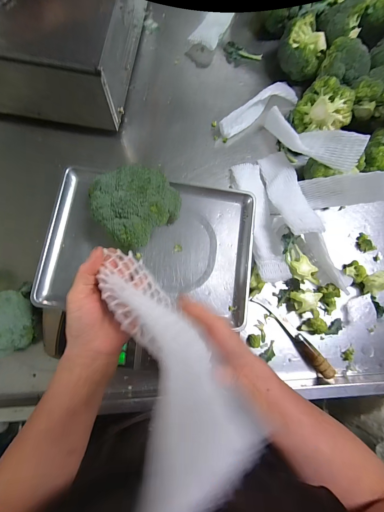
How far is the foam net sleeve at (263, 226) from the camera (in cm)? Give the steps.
Edges: (240, 163), (276, 282)
Physical size ~ 26.6 cm
Size in pixels = sqrt((276 - 240)**2 + (282 - 163)**2) = 124 px
Focal length ~ 250 px
Depth = focal length * physical size / size in pixels = 250 * 26.6 / 124 = 53.6 cm
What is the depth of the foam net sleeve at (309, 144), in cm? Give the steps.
Edges: (263, 124), (362, 155)
Physical size ~ 21.5 cm
Size in pixels = sqrt((362 - 263)**2 + (155 - 124)**2) = 104 px
Depth = focal length * physical size / size in pixels = 250 * 21.5 / 104 = 51.7 cm
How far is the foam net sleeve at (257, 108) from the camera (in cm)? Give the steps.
Edges: (218, 128), (294, 91)
Physical size ~ 19.9 cm
Size in pixels = sqrt((294 - 218)**2 + (128 - 91)**2) = 85 px
Depth = focal length * physical size / size in pixels = 250 * 19.9 / 85 = 58.5 cm
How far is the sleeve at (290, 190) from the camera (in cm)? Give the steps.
Edges: (267, 156), (307, 233)
Physical size ~ 18.3 cm
Size in pixels = sqrt((307 - 267)**2 + (233 - 156)**2) = 87 px
Depth = focal length * physical size / size in pixels = 250 * 18.3 / 87 = 52.6 cm
